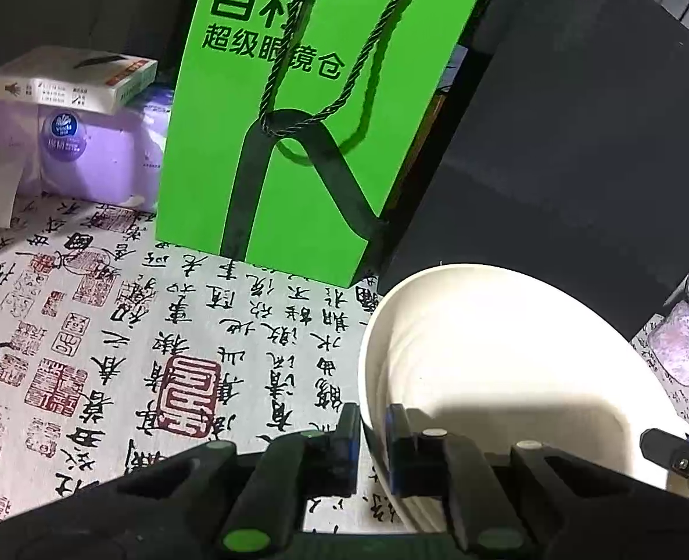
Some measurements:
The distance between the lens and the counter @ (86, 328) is 0.25 meters.
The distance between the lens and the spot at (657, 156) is 0.27 meters.
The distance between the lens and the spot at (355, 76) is 0.25 meters.
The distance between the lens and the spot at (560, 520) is 0.06 meters.
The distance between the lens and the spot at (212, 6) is 0.24 meters.
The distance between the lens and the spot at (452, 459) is 0.09 meters.
